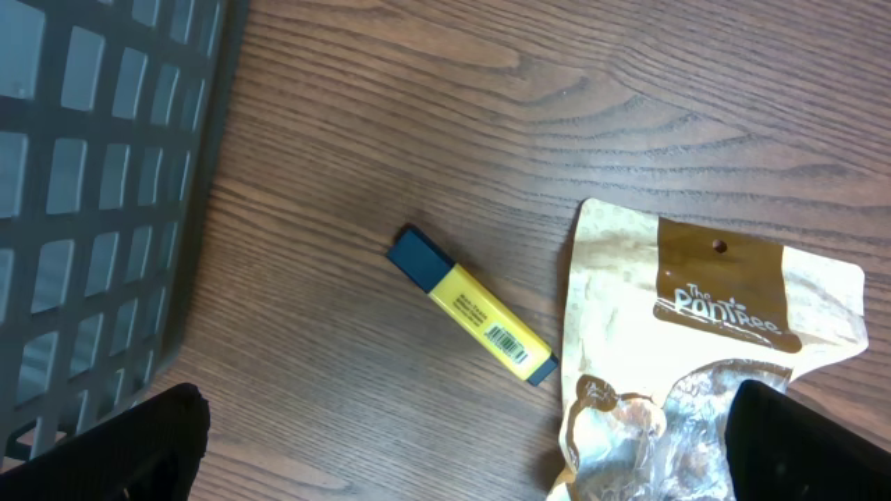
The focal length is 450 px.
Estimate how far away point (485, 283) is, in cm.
26.8
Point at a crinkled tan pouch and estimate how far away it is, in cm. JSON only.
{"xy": [710, 308], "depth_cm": 22.5}
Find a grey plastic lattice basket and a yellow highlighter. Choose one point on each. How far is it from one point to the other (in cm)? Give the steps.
Grey plastic lattice basket: at (119, 64), depth ≈ 16.0 cm
Yellow highlighter: at (425, 263), depth ≈ 25.2 cm
Gap in the image plane ≈ 12.8 cm
Depth gap = 25.2 − 16.0 = 9.2 cm
Straight-line distance = √(gap in the image plane² + depth gap²) = √(12.8² + 9.2²) = 15.8 cm
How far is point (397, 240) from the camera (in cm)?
26.9
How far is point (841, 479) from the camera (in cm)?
6.7
